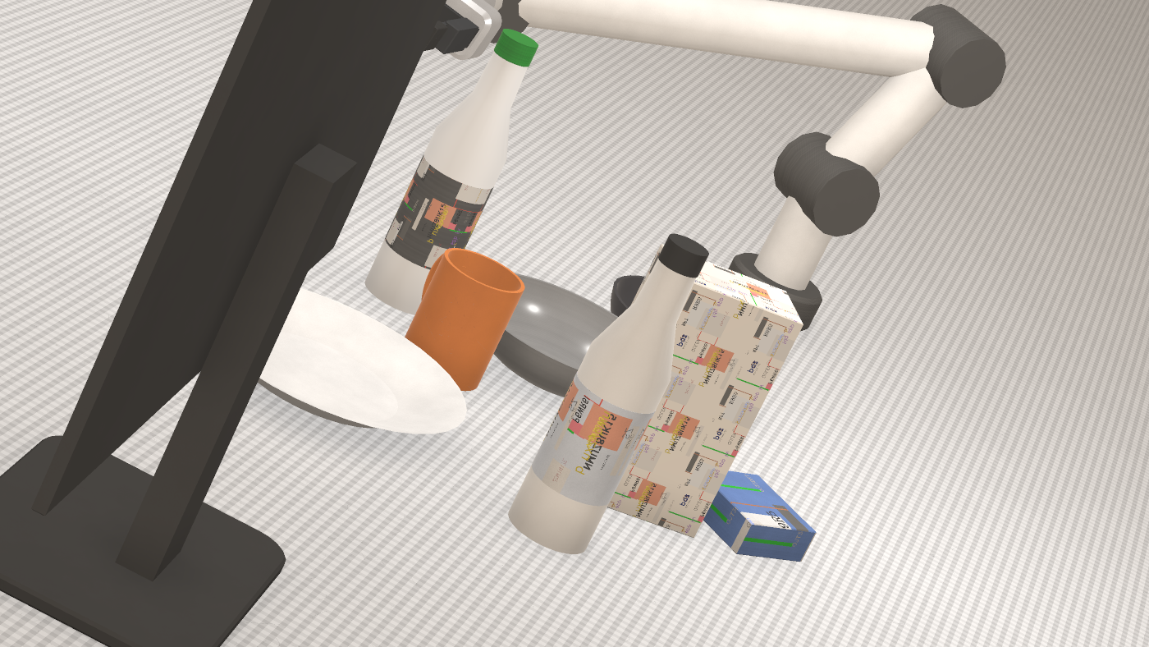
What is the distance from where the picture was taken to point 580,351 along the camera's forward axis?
261.3 cm

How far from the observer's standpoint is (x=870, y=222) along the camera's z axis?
11.138ft

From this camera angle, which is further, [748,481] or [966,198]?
[966,198]

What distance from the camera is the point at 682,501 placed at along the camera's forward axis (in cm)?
237.4

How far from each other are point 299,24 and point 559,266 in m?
1.18

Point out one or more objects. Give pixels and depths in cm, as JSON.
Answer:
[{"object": "mug", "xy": [464, 313], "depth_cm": 242.2}, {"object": "plate", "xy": [359, 371], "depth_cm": 238.3}]

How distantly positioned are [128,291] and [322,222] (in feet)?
0.93

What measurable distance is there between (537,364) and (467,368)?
6.4 centimetres

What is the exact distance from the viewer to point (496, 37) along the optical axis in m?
2.88

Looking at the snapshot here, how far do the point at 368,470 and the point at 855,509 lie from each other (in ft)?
1.68

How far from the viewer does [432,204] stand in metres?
2.52

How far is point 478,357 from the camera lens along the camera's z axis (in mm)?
2442

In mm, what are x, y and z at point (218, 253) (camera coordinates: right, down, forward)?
(-191, -38, 1755)

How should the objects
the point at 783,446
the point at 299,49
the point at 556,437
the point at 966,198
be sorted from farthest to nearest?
1. the point at 966,198
2. the point at 783,446
3. the point at 556,437
4. the point at 299,49

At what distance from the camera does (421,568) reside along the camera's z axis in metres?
2.13

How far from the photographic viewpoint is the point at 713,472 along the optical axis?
236.8cm

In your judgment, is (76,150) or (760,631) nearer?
(760,631)

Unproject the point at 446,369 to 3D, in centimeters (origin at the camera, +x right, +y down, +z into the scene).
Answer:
(-9.6, 3.4, 243.7)
